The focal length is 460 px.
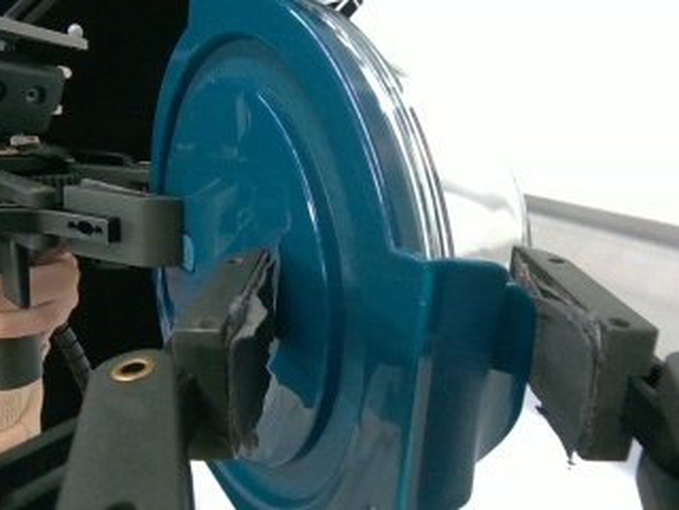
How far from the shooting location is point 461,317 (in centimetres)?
6.9

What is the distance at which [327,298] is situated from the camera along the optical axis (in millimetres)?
85

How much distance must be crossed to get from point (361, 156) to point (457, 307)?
2.9 cm

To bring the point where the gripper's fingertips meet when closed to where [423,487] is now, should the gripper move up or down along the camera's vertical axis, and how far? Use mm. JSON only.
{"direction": "down", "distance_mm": 30}

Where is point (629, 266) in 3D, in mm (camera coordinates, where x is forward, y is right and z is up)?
(319, 205, -8)

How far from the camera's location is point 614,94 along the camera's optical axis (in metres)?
0.407

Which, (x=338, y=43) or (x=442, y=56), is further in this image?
(x=442, y=56)

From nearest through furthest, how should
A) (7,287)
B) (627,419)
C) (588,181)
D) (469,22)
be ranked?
(627,419) < (7,287) < (588,181) < (469,22)

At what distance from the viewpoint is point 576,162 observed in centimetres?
39.5

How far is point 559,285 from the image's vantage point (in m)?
0.079

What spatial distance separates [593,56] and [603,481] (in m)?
0.380

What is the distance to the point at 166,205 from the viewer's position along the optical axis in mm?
160

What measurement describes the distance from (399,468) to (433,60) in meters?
0.598

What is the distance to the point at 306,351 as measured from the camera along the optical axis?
0.094 metres

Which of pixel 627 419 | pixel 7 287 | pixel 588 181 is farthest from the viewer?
pixel 588 181

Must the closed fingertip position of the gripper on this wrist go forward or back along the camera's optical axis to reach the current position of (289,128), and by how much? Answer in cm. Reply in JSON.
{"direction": "back", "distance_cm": 1.9}

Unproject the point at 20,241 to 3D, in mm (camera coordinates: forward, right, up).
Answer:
(159, -109, 5)

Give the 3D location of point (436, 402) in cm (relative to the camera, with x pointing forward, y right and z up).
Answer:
(7.0, 1.5, -2.3)

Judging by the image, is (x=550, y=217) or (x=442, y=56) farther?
(x=442, y=56)

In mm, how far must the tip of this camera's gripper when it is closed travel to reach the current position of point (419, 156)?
40

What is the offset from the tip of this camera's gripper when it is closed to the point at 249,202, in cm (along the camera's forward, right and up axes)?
(0.4, -3.4, 1.9)

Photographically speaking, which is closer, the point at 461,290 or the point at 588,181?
the point at 461,290

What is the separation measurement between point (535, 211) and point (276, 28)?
0.348 m

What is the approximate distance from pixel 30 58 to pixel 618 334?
25.2cm

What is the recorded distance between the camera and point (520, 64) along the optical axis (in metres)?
0.490

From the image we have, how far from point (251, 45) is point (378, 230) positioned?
61 millimetres

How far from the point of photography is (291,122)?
3.68 inches
